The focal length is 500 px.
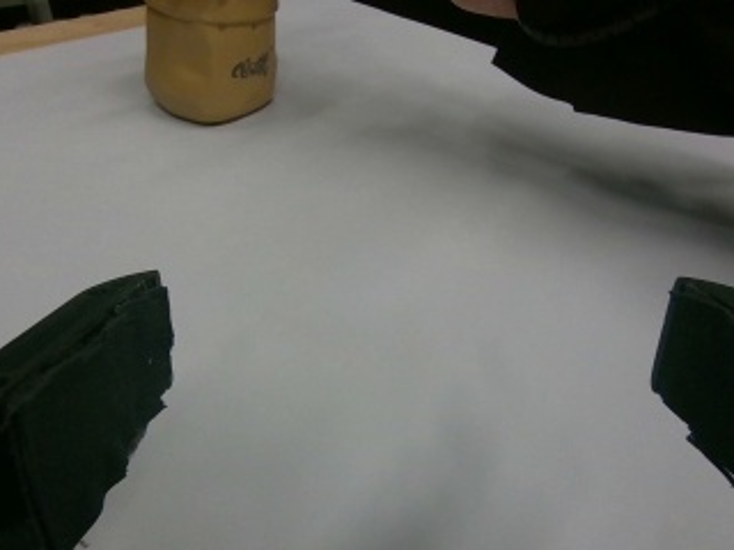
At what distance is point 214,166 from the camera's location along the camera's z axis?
0.28 metres

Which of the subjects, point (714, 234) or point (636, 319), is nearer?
point (636, 319)

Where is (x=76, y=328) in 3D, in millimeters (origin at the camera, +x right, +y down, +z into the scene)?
(-40, 8, 68)

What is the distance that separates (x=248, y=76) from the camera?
0.995 ft

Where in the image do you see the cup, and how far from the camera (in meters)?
(212, 63), 0.282 meters

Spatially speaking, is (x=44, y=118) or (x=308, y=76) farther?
(x=308, y=76)

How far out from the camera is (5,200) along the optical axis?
0.23 metres

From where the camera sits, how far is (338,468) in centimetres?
15.8

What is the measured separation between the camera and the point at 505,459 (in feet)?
0.56

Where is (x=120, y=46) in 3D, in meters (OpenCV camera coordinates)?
(-0.191, -0.177, 0.379)

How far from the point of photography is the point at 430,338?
0.20 meters

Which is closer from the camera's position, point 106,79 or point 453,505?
point 453,505

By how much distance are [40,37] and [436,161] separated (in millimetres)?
365

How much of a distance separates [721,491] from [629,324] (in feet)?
0.26

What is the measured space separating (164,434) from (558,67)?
11.15 inches

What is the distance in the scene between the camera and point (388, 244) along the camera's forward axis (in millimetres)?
248

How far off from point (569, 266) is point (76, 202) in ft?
0.81

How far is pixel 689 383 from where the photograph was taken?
0.08 metres
